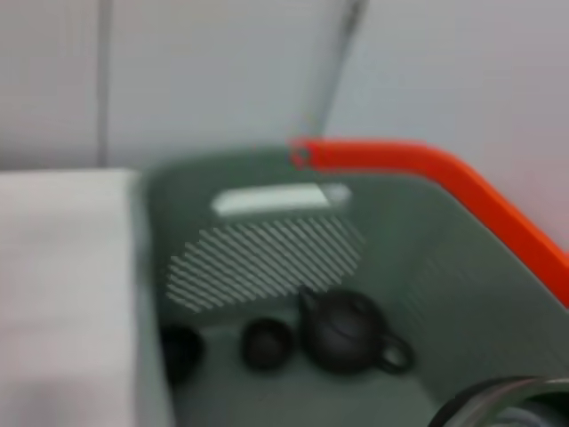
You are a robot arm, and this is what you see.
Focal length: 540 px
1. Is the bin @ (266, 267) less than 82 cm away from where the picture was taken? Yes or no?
Yes.
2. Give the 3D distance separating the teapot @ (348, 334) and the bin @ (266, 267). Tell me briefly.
About 8.9 cm.
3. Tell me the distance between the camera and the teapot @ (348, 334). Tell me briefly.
Looks like 44.8 cm.
